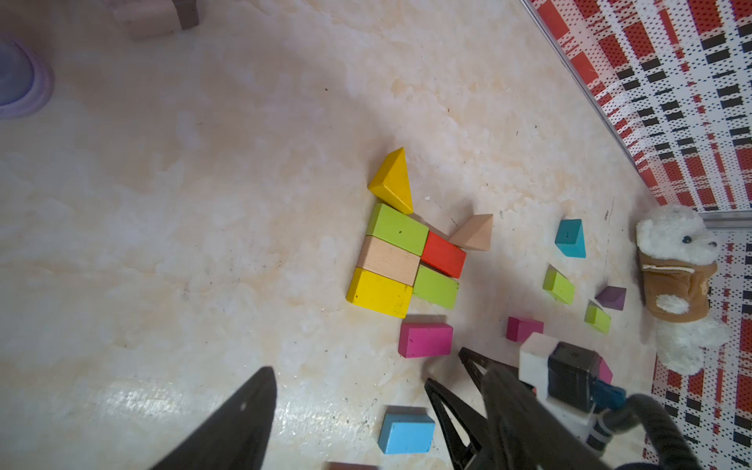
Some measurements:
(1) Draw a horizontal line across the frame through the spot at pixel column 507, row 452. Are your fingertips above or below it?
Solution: above
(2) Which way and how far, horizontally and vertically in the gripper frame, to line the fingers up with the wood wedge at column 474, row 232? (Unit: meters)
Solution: right by 0.102 meters and down by 0.042 meters
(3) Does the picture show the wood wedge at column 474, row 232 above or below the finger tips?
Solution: above
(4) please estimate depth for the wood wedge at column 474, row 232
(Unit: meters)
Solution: about 0.288 meters
